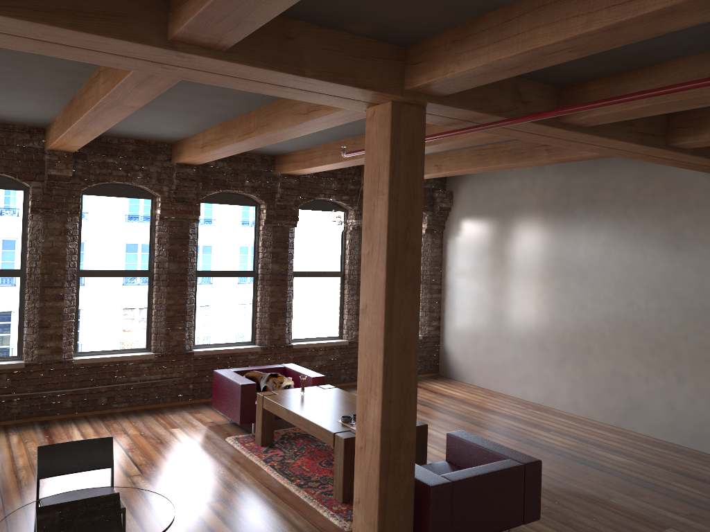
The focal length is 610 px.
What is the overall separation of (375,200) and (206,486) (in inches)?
122

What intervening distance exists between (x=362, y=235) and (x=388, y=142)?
25.6 inches

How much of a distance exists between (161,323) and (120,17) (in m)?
5.62

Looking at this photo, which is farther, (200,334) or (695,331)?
(200,334)

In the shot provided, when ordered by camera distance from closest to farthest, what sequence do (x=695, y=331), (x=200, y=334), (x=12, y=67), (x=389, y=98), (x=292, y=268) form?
(x=389, y=98) → (x=12, y=67) → (x=695, y=331) → (x=200, y=334) → (x=292, y=268)

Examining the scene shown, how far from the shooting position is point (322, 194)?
9129 millimetres

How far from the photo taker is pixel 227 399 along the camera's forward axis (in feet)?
22.9

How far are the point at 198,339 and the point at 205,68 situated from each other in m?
5.64

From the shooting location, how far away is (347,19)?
11.1ft

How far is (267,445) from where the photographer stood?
21.1 ft

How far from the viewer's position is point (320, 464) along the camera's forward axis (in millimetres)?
5942

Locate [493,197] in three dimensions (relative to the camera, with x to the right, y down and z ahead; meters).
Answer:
(2.15, -0.63, 9.54)

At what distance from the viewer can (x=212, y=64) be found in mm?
3254

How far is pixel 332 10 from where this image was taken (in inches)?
129

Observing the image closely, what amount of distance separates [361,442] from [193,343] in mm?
4748

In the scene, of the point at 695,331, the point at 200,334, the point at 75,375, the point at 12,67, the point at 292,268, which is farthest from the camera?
the point at 292,268

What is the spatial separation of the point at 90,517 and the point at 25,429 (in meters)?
4.86

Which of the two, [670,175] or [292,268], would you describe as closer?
[670,175]

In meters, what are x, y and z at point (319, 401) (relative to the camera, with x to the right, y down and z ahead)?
(-0.36, 1.67, 6.25)

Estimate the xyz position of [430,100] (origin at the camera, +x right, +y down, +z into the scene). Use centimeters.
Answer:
(49, -88, 395)

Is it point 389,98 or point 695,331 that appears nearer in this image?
point 389,98

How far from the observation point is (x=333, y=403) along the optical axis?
20.3 feet

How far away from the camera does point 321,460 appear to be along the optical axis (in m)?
6.04
